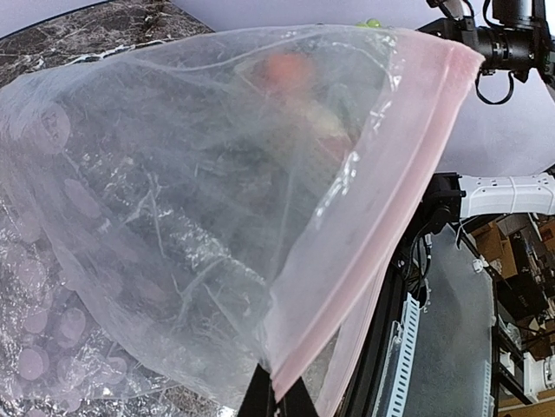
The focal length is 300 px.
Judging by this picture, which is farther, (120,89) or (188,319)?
(120,89)

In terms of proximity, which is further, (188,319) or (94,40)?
(94,40)

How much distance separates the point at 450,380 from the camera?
0.434m

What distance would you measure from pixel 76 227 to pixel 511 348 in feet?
3.429

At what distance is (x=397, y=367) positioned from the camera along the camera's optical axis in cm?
38.0

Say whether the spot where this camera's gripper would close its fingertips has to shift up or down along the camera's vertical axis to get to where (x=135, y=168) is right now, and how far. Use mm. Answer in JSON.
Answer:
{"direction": "up", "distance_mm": 101}

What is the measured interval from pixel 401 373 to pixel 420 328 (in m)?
0.104

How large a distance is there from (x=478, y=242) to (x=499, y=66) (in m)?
3.243

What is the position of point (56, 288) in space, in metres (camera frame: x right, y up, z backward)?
(-0.189, -0.070, -0.210)

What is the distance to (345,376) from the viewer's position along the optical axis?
12.92 inches

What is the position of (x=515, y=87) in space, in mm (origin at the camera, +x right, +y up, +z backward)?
(535, 267, -454)

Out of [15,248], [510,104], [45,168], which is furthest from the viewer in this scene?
[510,104]

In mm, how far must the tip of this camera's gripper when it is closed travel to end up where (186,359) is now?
200

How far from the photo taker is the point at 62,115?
0.282m

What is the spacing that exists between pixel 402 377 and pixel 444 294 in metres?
0.252

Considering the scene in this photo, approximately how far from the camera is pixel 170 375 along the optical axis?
0.238m

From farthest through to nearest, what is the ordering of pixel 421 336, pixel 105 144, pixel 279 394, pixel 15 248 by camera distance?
pixel 421 336
pixel 105 144
pixel 15 248
pixel 279 394

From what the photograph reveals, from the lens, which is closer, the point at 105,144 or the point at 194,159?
the point at 105,144

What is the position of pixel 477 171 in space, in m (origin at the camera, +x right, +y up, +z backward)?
(0.516, 0.095, -0.612)

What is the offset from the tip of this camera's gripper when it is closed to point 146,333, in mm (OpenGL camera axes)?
(-118, -61, -154)

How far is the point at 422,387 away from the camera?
1.271ft

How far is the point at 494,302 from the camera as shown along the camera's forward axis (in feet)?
2.294

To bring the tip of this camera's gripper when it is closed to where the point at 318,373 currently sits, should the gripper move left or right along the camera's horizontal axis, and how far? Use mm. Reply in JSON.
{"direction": "right", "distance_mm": 56}

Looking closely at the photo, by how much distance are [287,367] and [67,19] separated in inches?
23.16

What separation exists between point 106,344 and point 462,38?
0.493 metres

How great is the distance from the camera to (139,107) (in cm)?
35.4

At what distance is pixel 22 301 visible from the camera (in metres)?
0.182
